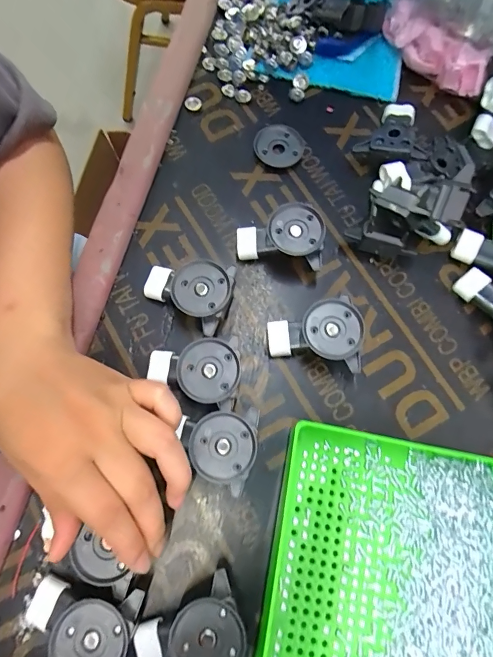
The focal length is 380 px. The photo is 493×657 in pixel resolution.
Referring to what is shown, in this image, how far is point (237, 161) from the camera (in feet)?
1.096

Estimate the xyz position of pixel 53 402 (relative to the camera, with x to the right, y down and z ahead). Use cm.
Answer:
(-10.5, 4.0, 20.9)

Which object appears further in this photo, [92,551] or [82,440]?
[92,551]

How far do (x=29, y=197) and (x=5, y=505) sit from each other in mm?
223

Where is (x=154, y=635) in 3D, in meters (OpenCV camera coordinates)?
(-0.056, 0.186, 0.233)

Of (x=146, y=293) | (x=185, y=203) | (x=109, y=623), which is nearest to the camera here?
(x=109, y=623)

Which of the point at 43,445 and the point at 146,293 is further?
the point at 146,293

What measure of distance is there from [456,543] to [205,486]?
165mm

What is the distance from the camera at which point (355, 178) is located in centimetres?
33.5

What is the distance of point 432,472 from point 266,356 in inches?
5.39

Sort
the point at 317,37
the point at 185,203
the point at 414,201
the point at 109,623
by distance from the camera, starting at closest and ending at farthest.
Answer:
the point at 109,623 < the point at 414,201 < the point at 185,203 < the point at 317,37

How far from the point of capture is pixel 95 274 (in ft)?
0.966

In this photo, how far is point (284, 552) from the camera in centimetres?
24.5

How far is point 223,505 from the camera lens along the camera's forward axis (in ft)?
0.858

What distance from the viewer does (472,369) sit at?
29.4cm

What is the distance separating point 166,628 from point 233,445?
11.5cm

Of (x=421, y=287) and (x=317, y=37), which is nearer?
(x=421, y=287)

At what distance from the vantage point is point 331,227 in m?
0.319

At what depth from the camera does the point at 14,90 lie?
28.8 centimetres

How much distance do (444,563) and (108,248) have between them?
321 millimetres

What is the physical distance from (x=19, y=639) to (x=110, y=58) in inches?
66.05

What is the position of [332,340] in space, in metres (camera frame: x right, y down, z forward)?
(0.060, 0.008, 0.269)

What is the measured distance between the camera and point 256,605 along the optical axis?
24.7 cm
